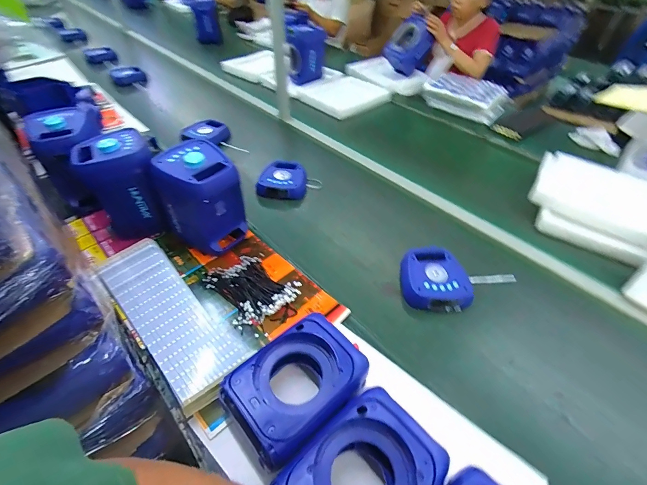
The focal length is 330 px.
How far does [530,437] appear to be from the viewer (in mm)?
624

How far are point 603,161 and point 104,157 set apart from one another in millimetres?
1611

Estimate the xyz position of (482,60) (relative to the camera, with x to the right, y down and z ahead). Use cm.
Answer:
(71.0, -81.7, 148.0)

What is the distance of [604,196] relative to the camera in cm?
102.5

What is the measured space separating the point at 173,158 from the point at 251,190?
1.050 feet

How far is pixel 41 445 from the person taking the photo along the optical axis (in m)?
0.254

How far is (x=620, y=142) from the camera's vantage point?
1.287 metres

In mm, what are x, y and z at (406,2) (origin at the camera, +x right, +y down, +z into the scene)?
(582, -1683, 2318)

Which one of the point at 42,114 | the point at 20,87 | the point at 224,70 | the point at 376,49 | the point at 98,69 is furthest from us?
the point at 376,49

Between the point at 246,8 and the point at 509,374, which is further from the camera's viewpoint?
the point at 246,8

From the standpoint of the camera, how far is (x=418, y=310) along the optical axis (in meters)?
0.775

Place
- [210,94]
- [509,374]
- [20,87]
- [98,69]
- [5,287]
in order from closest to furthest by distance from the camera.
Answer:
[5,287]
[509,374]
[20,87]
[210,94]
[98,69]

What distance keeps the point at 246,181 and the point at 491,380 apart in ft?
2.747

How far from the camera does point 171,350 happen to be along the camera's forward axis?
657 mm

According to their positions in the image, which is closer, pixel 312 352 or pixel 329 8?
pixel 312 352

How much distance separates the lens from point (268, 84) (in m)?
1.451

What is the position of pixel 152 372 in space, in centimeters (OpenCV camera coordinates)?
(-33.7, 25.7, 65.0)

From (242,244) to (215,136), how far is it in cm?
56.5

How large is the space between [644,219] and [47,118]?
1623mm

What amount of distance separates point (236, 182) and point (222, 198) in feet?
0.179

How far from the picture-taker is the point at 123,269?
0.779 metres

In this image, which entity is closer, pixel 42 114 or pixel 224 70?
pixel 42 114

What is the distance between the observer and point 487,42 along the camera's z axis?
1.548 meters
